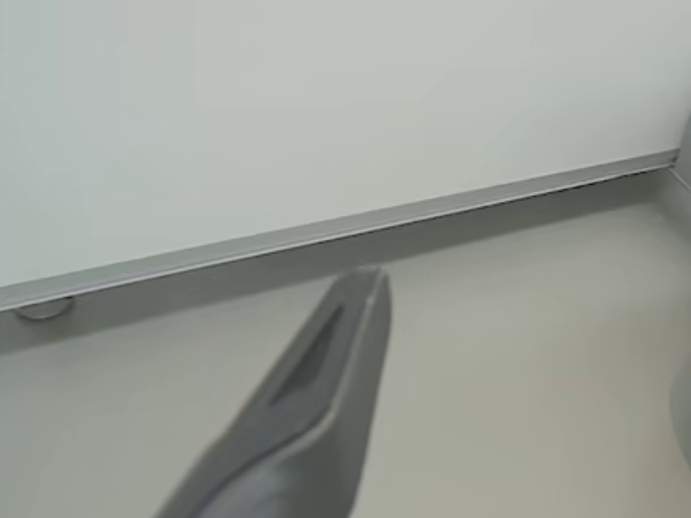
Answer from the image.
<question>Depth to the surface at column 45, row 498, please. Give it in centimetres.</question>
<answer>56 centimetres</answer>
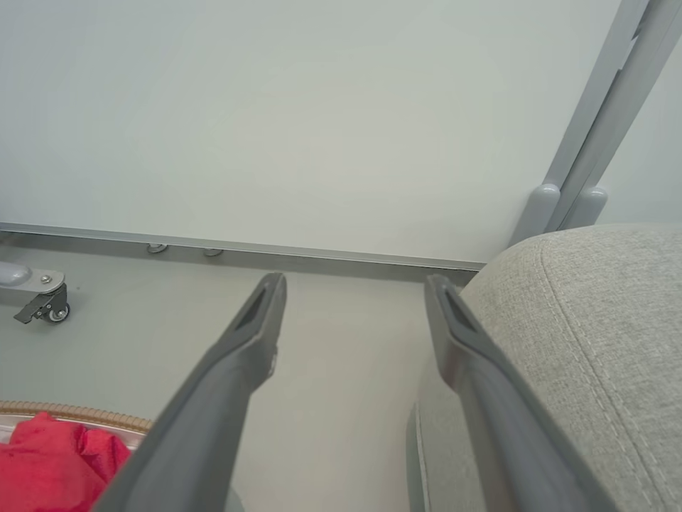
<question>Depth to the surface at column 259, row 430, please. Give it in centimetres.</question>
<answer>45 centimetres</answer>
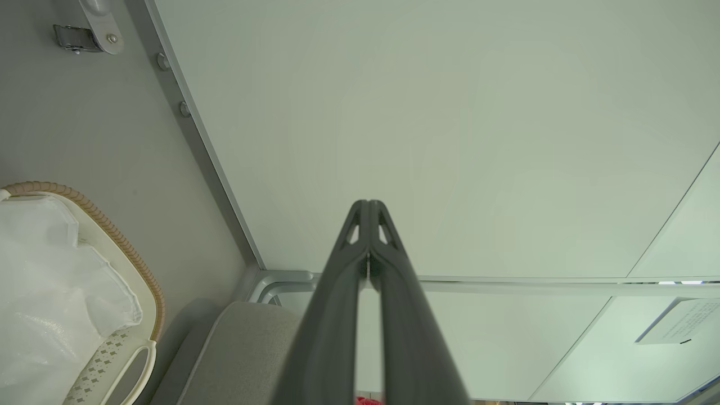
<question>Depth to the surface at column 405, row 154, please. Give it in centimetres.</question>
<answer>61 centimetres</answer>
